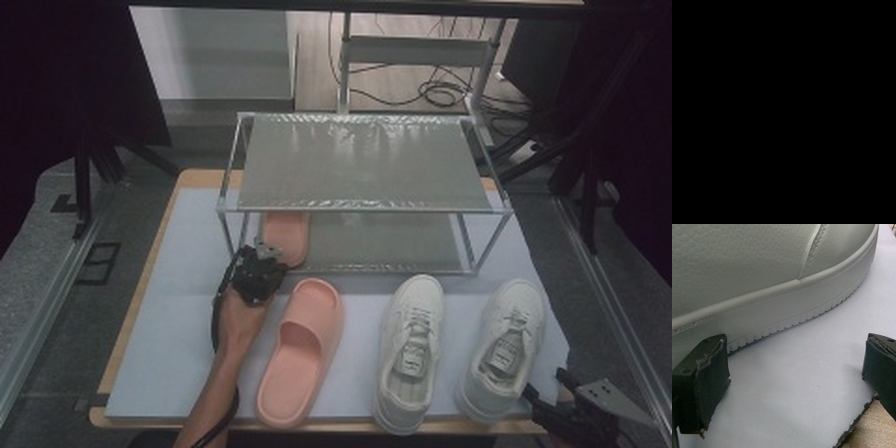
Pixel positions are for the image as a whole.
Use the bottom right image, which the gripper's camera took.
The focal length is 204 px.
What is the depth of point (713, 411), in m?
0.071
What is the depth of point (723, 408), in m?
0.096
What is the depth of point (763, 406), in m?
0.097
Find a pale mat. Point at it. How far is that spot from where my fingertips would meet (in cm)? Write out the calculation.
Where the fingertips would meet: pixel (794, 347), depth ~ 11.2 cm
Pale mat: pixel (814, 378), depth ~ 10.7 cm
Forward = object depth - fingertip depth = 10.7 - 11.2 = -0.5 cm
Right of the fingertips ~ 1.0 cm
Down from the fingertips ~ 1.6 cm
Straight-line distance = sqrt(forward**2 + right**2 + down**2) = sqrt((-0.5)**2 + 1.0**2 + 1.6**2) = 2.0 cm
